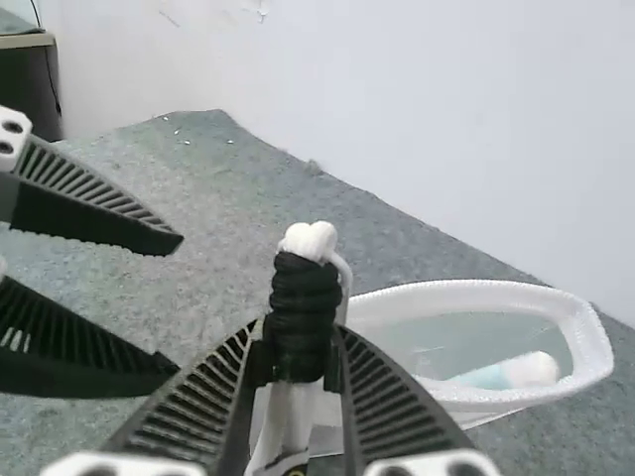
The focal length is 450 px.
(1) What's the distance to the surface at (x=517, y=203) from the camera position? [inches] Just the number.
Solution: 18.9
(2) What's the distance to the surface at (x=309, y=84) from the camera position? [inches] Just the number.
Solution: 25.3
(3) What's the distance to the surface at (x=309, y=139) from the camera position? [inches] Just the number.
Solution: 25.7
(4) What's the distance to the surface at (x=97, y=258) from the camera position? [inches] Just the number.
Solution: 16.6
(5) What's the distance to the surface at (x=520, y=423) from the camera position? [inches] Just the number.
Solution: 13.3
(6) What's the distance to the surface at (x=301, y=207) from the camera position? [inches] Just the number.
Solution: 20.9
